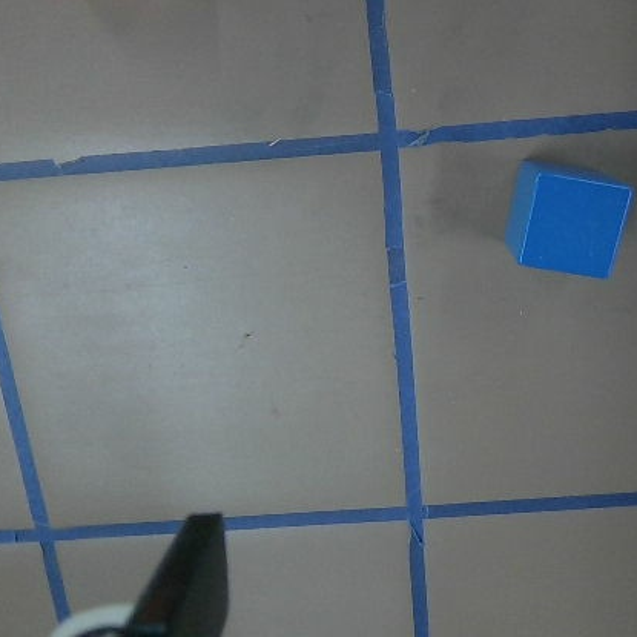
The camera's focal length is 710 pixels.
How should I move — left/right, up/down — so the gripper aims at the blue block?
A: right: 7.9 cm, then down: 6.0 cm
B: left: 7.9 cm, then up: 6.0 cm
C: right: 7.9 cm, then up: 6.0 cm
D: left: 7.9 cm, then down: 6.0 cm
Answer: C
distance from camera to the blue block?
A: 35.7 cm
B: 16.6 cm
Answer: A
